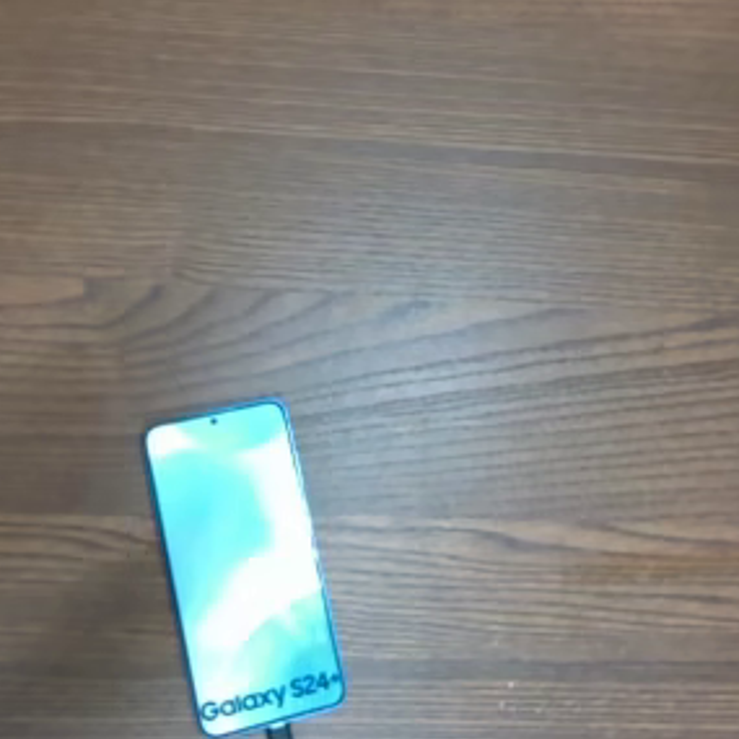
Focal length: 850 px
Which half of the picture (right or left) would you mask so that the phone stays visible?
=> right
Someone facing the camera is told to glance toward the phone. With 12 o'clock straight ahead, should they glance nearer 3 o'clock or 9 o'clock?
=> 3 o'clock
